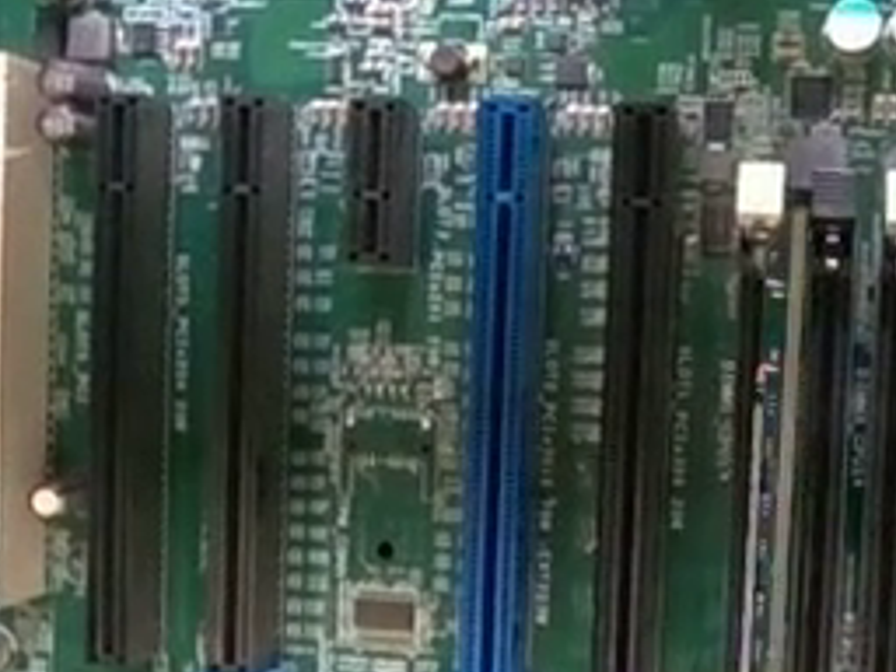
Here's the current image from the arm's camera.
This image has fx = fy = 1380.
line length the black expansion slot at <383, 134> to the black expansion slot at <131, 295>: 0.048 m
